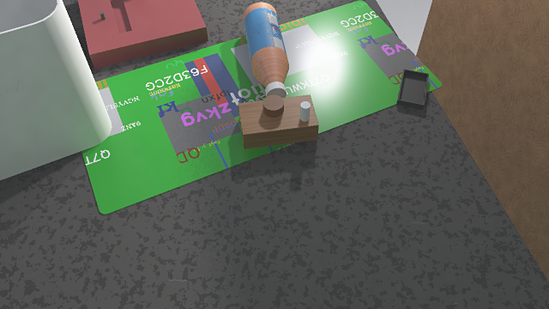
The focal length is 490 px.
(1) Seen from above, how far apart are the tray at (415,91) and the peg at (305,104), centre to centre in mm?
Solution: 194
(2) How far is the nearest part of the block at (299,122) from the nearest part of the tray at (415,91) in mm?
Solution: 135
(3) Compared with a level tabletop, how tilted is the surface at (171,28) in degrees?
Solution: 0
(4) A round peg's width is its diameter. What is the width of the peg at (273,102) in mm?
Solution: 30
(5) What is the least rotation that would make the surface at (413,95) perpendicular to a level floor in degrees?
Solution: 90
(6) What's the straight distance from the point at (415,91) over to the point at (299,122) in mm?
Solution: 209
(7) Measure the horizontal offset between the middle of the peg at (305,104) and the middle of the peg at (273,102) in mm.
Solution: 47
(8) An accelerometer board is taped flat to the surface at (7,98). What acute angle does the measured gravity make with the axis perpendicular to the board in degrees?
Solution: 90
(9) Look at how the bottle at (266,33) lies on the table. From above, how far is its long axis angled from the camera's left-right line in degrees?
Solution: 81
